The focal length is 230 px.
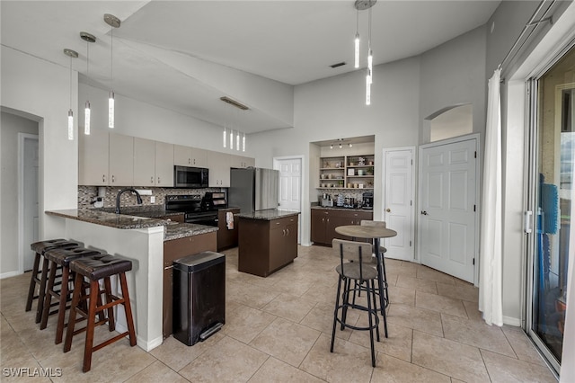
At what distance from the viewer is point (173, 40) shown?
9.14 feet

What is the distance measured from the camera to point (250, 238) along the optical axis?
3.55m

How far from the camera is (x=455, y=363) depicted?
1.77 meters

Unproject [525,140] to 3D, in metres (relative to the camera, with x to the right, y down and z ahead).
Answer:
(2.26, -0.48, 2.21)

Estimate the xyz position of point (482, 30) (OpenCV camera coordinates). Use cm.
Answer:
(260, -215, 310)

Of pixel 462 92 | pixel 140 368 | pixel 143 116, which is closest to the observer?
pixel 140 368

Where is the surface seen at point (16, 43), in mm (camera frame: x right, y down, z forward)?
(-2853, -1556, 2455)

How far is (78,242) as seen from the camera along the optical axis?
259 centimetres

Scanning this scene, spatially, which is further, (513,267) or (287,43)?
(287,43)

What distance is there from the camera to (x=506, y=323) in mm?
2293

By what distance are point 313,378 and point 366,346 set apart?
0.59 m

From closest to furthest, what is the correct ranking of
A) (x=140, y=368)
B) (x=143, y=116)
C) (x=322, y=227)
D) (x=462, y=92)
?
1. (x=140, y=368)
2. (x=462, y=92)
3. (x=143, y=116)
4. (x=322, y=227)

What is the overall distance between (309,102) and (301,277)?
385 cm

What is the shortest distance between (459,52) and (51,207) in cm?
581

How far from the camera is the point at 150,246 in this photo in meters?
1.84

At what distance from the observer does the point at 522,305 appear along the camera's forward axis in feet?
7.30

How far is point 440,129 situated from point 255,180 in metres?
5.72

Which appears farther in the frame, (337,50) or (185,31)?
(337,50)

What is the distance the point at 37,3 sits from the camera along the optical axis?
6.33ft

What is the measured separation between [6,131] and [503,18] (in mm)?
6299

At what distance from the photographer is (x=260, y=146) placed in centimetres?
612

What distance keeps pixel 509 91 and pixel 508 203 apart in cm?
108

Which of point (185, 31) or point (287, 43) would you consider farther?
point (287, 43)
